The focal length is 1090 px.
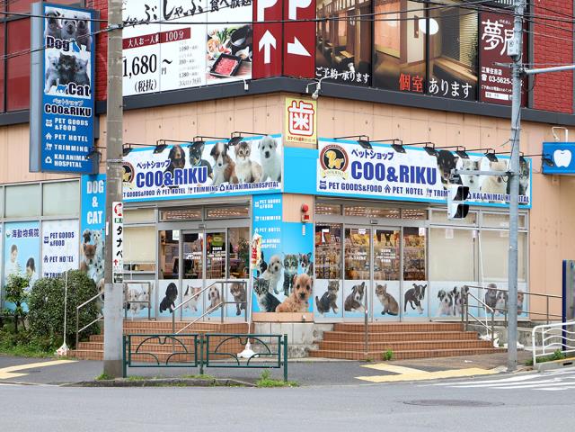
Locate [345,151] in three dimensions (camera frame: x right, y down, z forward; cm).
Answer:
(149, -165, 2792)

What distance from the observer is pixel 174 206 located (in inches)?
1157

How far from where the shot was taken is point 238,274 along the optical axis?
92.3ft

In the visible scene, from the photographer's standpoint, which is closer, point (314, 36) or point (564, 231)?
point (314, 36)

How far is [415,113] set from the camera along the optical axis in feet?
97.2

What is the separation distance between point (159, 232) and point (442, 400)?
14.0m

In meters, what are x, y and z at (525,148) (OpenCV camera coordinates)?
(7.06, -1.99, 32.25)

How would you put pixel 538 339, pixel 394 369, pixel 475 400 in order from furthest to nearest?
pixel 538 339 → pixel 394 369 → pixel 475 400

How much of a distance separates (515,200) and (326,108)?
551cm

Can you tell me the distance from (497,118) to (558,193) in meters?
3.32

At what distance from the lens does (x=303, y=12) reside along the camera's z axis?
27.1 m

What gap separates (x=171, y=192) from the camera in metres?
29.1

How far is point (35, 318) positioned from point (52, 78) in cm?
646

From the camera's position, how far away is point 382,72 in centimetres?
2888

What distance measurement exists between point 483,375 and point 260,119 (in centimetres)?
848

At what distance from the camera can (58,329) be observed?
92.9ft

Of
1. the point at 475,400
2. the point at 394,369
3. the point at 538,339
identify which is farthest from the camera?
the point at 538,339

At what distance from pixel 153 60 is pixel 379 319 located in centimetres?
925

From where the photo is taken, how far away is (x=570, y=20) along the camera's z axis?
3309cm

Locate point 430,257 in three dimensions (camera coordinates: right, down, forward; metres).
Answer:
(3.98, 1.16, 30.16)

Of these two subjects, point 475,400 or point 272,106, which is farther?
point 272,106

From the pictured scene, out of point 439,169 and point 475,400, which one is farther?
point 439,169

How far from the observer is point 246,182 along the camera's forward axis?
27.5 m
